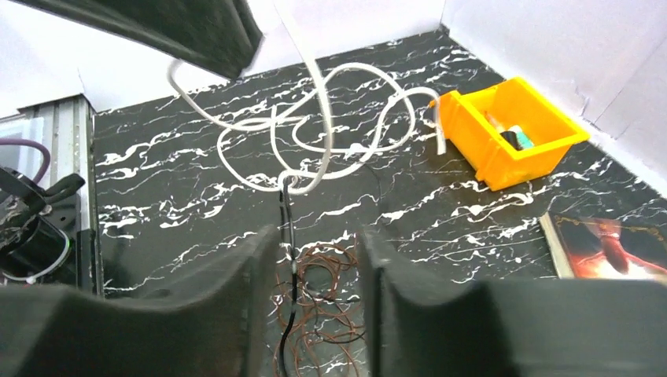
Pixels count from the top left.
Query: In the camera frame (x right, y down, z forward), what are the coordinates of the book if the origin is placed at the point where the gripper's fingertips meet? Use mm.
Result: [331, 49, 252]
